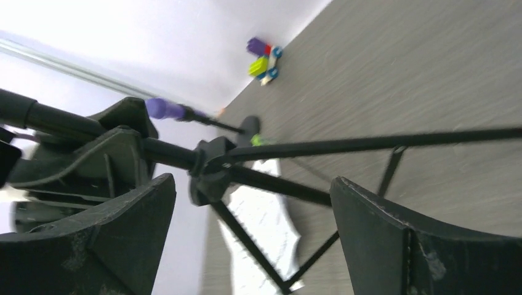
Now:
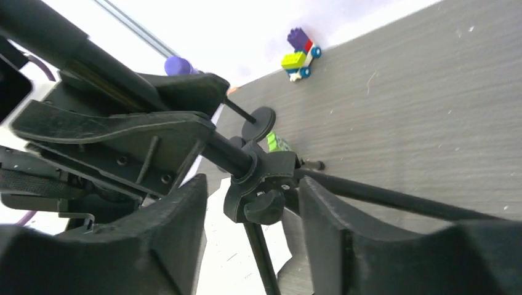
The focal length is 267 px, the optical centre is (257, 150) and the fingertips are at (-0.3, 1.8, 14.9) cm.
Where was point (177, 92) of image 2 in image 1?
[113, 119]
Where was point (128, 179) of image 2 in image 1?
[105, 197]
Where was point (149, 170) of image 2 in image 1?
[116, 185]
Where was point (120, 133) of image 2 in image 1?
[81, 160]
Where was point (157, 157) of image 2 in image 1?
[118, 172]
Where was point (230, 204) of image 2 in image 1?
[192, 193]
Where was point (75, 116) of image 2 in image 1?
[50, 161]
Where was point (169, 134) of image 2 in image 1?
[111, 149]
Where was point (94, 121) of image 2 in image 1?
[64, 159]
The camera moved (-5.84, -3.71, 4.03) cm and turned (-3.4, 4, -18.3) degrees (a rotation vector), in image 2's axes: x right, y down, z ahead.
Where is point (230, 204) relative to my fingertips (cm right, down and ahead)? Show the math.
Match in image 1: (192, 193)
Lens distortion: small
Corrected for the turn = (192, 193) rotated by (3.4, -4, 18.3) degrees = (165, 152)
Parallax in x = 165 - 230 = -65 px
Pixels from centre = 165 - 257 = -92 px
Depth = (focal length * move right - pixels from centre * move ahead) / parallax = (267 * (-5.84) - (-92) * 4.03) / (-65) = (-1559.28 - (-370.76)) / (-65) = -1188.52 / (-65) = 18.3 cm
Right of the camera = (x - centre x) * depth / focal length = (230 - 257) * 18.3 / 267 = -1.9 cm
Down from the camera = (y - centre y) * depth / focal length = (204 - 150) * 18.3 / 267 = 3.7 cm
From the fingertips = (right, down, depth) - fingertips = (-1.9, 3.7, 18.3) - (-0.3, 1.8, 14.9) = (-1.6, 1.9, 3.4) cm
Between the fingers? no
